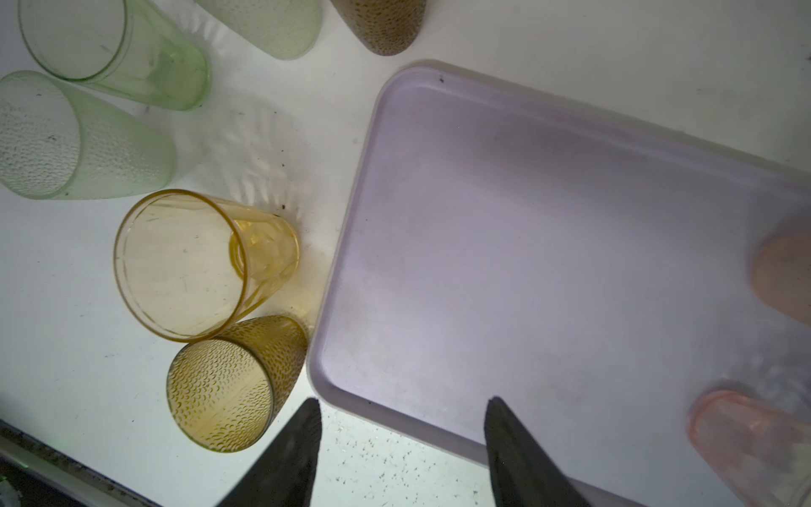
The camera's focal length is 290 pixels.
### If the faceted pink tumbler seen at 736,419 is struck on the side facing away from the amber tumbler seen at 229,249, which way does it get knocked from the camera's view, left or right?
Left.

### Suppose the faceted pink tumbler seen at 736,419 and the amber tumbler seen at 229,249 swapped spots. In the image, which side of the faceted pink tumbler seen at 736,419 would the amber tumbler seen at 229,249 then be on: left or right?
Right.

### If the camera panned left, would the lilac tray seen at 550,240's distance from the centre of the view grow?
Yes.

### Looking at a transparency of this image from its reverse side, is the lilac tray seen at 550,240 to the left or right?
Left.

